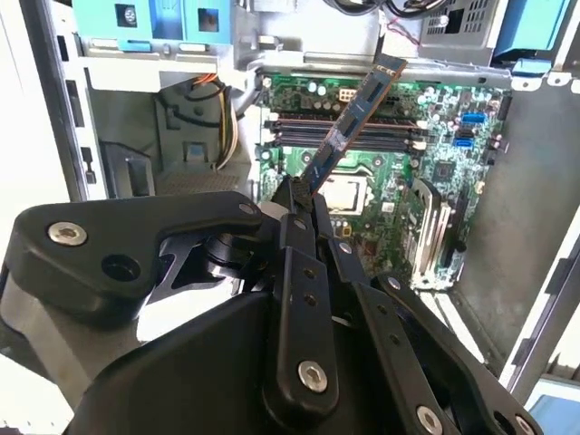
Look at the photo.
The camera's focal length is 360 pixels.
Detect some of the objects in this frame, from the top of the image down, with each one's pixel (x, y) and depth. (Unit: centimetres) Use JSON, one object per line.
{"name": "black RAM slot", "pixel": [327, 120], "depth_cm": 33.9}
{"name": "black RAM slot", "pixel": [281, 127], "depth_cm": 35.5}
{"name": "black RAM slot", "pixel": [285, 130], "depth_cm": 36.0}
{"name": "black RAM slot", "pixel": [288, 138], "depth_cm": 36.2}
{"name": "black RAM slot", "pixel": [359, 144], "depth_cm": 36.4}
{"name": "green motherboard", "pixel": [406, 194], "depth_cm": 37.3}

